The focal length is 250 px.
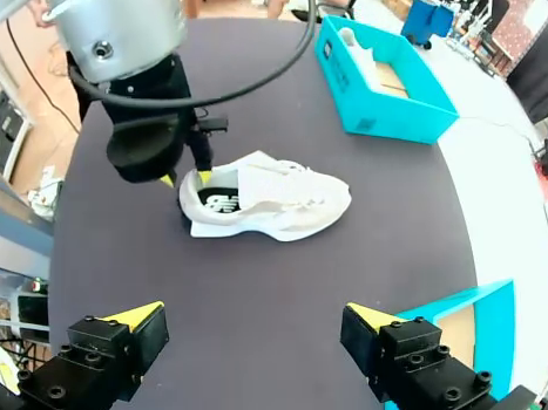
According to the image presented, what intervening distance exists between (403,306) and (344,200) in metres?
0.246

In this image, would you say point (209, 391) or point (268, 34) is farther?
point (268, 34)

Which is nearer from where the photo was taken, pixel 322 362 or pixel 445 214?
pixel 322 362

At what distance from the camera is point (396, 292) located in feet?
1.380

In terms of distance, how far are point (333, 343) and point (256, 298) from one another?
16.0 centimetres

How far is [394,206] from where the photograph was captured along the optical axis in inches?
19.38

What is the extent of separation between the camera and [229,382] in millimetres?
319

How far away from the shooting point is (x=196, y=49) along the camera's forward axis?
2.003 ft

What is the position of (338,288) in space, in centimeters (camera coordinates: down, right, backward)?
(14.6, 11.6, -40.8)

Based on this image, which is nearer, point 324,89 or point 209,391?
point 209,391

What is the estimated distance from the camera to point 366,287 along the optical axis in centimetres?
41.6

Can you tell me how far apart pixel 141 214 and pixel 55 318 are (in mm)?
282

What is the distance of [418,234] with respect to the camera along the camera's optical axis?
1.565ft

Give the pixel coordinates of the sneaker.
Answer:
(269, 197)

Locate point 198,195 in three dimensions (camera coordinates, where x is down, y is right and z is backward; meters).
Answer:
(-0.017, -0.121, -0.386)

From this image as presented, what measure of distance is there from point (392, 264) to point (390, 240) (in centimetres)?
4.8

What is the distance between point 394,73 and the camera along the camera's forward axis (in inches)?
27.57

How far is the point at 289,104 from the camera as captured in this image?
556mm
